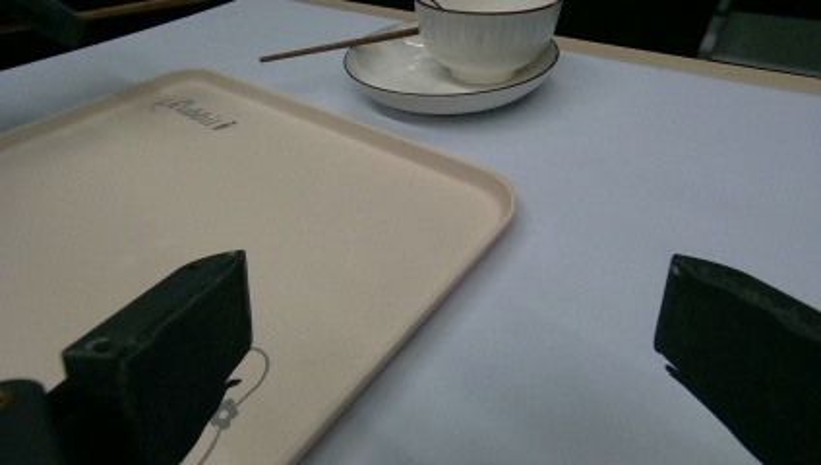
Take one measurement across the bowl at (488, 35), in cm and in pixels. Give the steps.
Real size: about 9.4 cm
Edges: (425, 42), (547, 42)
Size in the image = 547 - 425 = 122 px
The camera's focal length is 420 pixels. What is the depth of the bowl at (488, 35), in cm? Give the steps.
Depth = focal length * real size / size in the image = 420 * 9.4 / 122 = 32.4 cm
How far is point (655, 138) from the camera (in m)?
0.290
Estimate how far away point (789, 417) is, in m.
0.066
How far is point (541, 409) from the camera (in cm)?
16.4
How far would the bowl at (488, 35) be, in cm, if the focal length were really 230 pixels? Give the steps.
Depth = focal length * real size / size in the image = 230 * 9.4 / 122 = 17.7 cm
